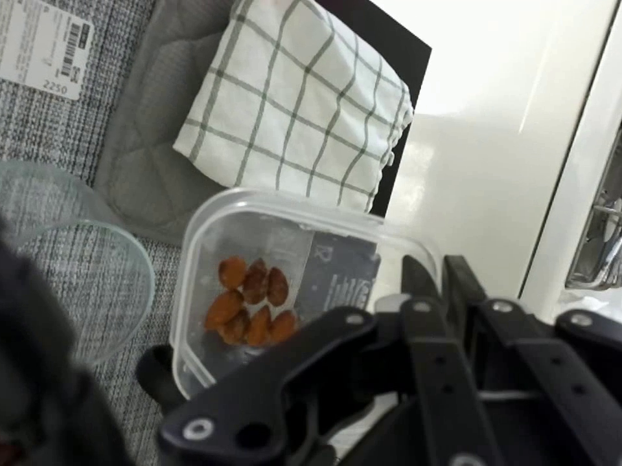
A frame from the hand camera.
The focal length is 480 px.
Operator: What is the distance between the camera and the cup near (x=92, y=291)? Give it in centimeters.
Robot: 32cm
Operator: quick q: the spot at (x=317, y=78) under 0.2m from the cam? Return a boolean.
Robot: false
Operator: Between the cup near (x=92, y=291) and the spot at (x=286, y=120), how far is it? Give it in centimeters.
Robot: 18cm
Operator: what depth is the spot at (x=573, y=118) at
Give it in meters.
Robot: 0.50m
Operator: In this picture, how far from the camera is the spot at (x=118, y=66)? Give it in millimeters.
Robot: 292mm
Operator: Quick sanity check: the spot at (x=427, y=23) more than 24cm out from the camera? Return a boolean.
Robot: true
